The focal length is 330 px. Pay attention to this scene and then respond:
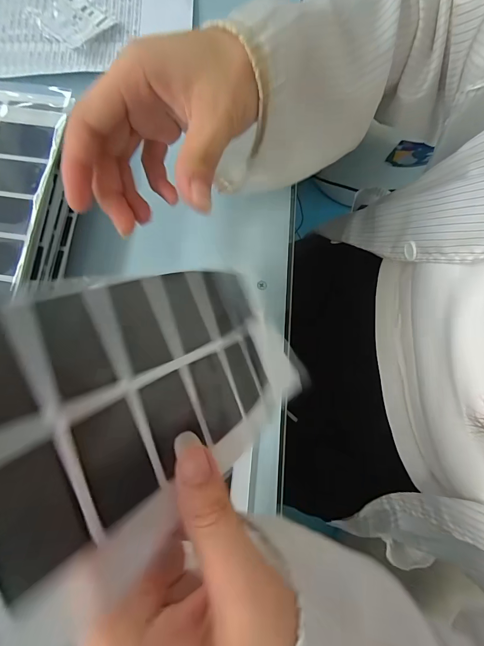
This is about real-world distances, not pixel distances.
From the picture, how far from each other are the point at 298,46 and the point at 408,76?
158 millimetres

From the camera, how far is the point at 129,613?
0.108m

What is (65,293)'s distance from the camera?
0.128 m

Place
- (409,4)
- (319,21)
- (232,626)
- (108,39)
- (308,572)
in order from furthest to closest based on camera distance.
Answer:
1. (108,39)
2. (409,4)
3. (319,21)
4. (308,572)
5. (232,626)

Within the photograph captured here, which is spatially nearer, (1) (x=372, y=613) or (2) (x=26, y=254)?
(1) (x=372, y=613)

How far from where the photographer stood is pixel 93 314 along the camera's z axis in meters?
0.133

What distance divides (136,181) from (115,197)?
2.6 centimetres

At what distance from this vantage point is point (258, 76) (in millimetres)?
165

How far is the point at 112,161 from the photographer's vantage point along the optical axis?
192mm

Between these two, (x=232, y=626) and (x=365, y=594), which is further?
(x=365, y=594)

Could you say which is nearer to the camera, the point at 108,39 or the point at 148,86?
the point at 148,86

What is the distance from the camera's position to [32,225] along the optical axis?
0.223 meters

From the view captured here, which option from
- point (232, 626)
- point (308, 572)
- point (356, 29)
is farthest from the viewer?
point (356, 29)

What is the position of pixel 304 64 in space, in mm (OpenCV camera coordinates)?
(35, -144, 176)

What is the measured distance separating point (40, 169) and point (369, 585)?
0.338 metres

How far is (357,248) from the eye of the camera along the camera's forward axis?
363 mm

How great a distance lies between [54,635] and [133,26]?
17.20 inches

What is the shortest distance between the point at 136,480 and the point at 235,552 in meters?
0.045

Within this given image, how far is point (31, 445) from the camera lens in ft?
0.348

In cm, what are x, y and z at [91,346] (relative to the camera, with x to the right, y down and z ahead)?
(-5.8, 0.9, 12.8)

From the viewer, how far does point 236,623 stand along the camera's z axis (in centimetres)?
10.9

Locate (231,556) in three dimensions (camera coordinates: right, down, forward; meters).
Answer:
(-0.004, 0.081, 0.119)

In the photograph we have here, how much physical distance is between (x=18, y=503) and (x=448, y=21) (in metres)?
0.384
